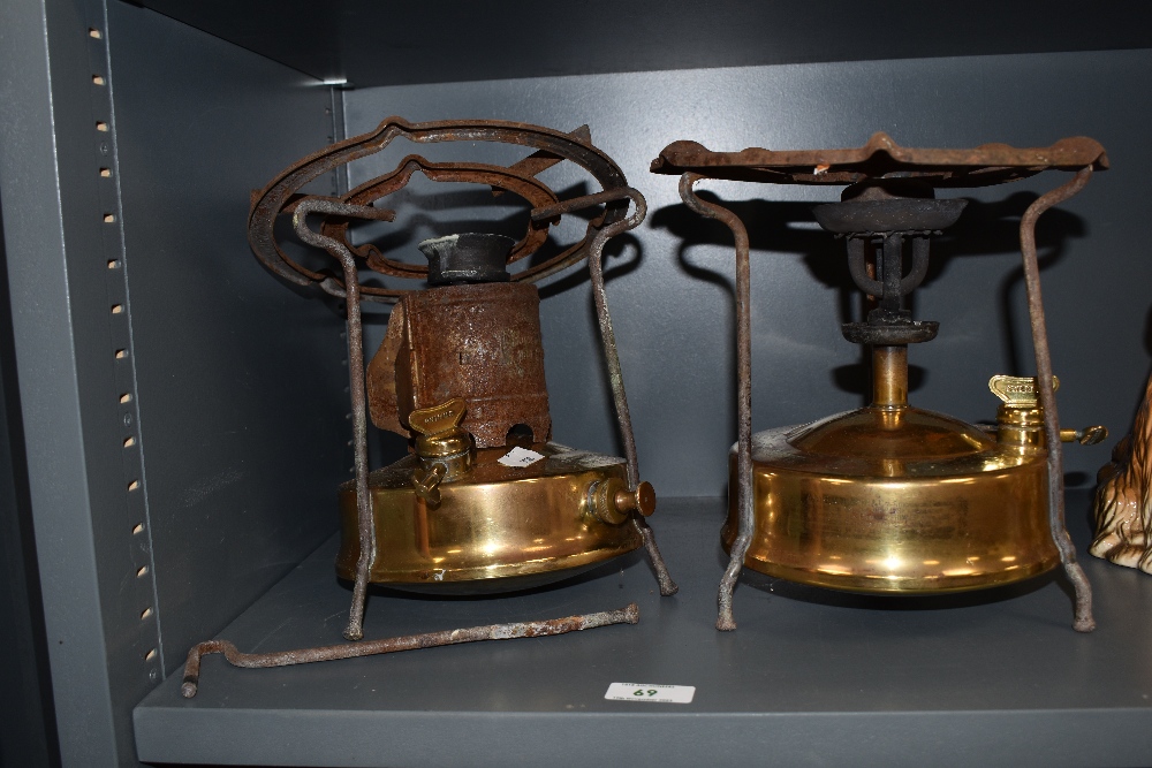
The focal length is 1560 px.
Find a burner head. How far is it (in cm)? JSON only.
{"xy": [888, 215], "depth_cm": 81.2}
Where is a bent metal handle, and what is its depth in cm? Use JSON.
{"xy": [401, 644], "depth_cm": 80.3}
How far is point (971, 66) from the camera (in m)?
1.035
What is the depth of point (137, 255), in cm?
77.9
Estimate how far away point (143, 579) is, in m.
0.774
